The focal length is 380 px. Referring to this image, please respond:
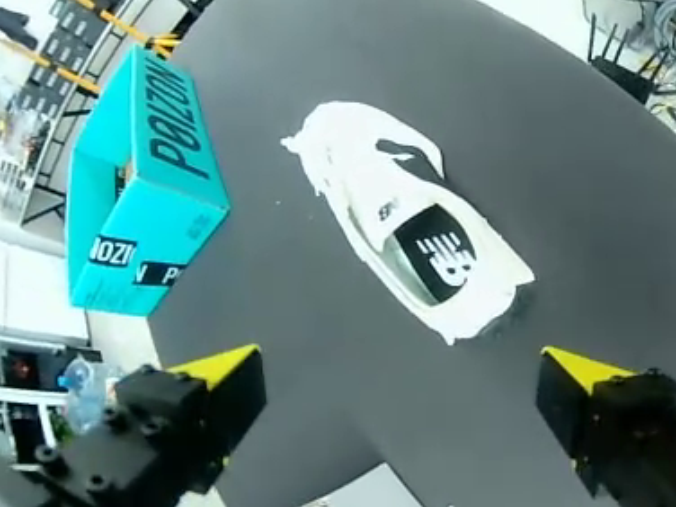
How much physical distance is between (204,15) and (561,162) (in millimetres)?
903

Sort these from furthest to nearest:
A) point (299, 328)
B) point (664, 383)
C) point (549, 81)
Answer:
point (299, 328), point (549, 81), point (664, 383)

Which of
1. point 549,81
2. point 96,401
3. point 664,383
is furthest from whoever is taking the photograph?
point 96,401

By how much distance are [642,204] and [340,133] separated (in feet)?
0.897

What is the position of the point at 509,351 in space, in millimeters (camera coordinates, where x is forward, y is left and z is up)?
(288, -141, -85)

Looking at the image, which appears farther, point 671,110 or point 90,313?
point 90,313

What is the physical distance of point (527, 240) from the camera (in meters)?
0.294

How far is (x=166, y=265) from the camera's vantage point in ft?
1.740

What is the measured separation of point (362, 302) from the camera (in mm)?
376

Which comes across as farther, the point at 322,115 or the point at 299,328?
the point at 299,328

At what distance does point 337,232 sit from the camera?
408 millimetres

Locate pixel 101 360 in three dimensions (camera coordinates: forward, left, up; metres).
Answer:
(2.325, 1.768, -0.808)

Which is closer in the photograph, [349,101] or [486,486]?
[486,486]

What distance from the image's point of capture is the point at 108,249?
1.465 feet

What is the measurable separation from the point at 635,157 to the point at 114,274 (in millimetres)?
642

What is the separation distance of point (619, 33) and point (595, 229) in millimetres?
917

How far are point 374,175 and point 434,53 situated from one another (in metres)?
0.207

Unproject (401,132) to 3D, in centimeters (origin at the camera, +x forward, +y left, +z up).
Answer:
(34.1, -5.9, 11.5)

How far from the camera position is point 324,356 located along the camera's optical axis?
39.0 centimetres

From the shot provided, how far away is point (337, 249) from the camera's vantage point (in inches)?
15.92

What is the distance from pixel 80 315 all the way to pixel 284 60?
114.16 inches

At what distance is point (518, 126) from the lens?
31.3 cm

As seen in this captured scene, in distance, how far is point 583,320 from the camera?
0.841ft
